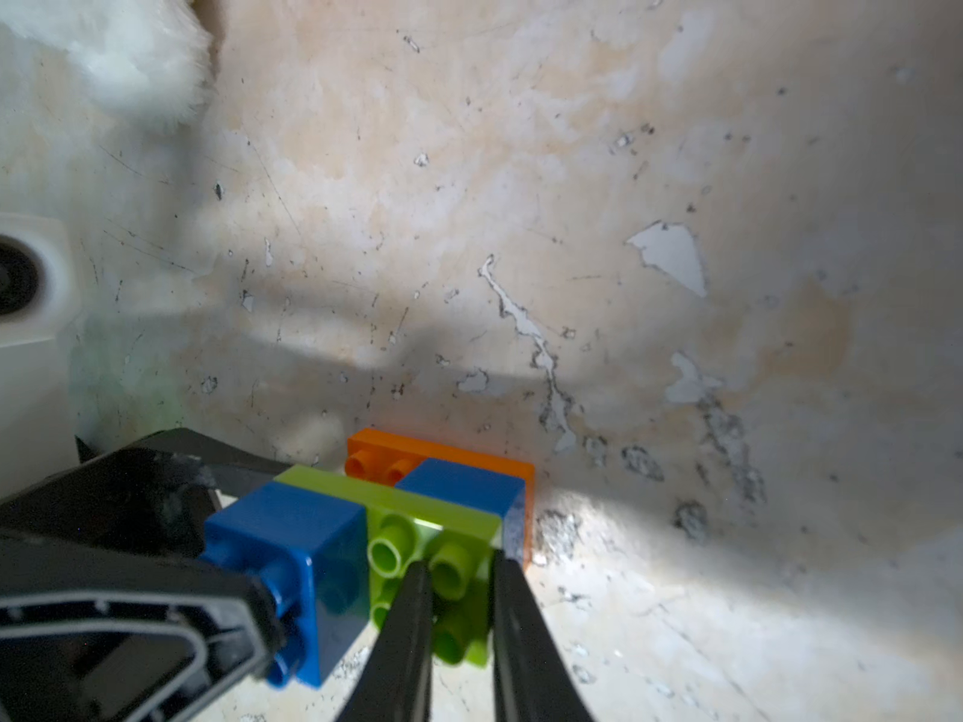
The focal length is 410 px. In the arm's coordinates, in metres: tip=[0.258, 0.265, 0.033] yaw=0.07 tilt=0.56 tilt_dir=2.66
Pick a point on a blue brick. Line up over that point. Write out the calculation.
Blue brick: pixel (287, 535)
Spot straight below the gripper: (452, 583)
Error right in the image ~ -0.030 m
Error up in the image ~ 0.014 m
Image right, in the arm's axes = (cos(yaw), sin(yaw)) = (cos(0.07), sin(0.07)) = (0.998, 0.070)
Image up, in the arm's axes = (-sin(yaw), cos(yaw)) = (-0.070, 0.998)
Move = error right * image right + error up * image up = -0.030 * (0.998, 0.070) + 0.014 * (-0.070, 0.998) = (-0.031, 0.012) m
Target = tip + move = (0.258, 0.265) + (-0.031, 0.012) = (0.227, 0.277) m
Distance to move = sqrt((-0.031)**2 + 0.012**2) = 0.033 m
Lined up to begin with (within 0.02 m)? 0.033 >= 0.02, so no
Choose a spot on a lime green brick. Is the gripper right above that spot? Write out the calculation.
Lime green brick: pixel (440, 532)
Spot straight below the gripper: (452, 583)
Error right in the image ~ 0.000 m
Error up in the image ~ 0.015 m
Image right, in the arm's axes = (cos(yaw), sin(yaw)) = (cos(0.07), sin(0.07)) = (0.998, 0.070)
Image up, in the arm's axes = (-sin(yaw), cos(yaw)) = (-0.070, 0.998)
Move = error right * image right + error up * image up = 0.000 * (0.998, 0.070) + 0.015 * (-0.070, 0.998) = (-0.001, 0.015) m
Target = tip + move = (0.258, 0.265) + (-0.001, 0.015) = (0.257, 0.280) m
Distance to move = sqrt((-0.001)**2 + 0.015**2) = 0.015 m
Lined up (within 0.02 m)? 0.015 < 0.02, so yes
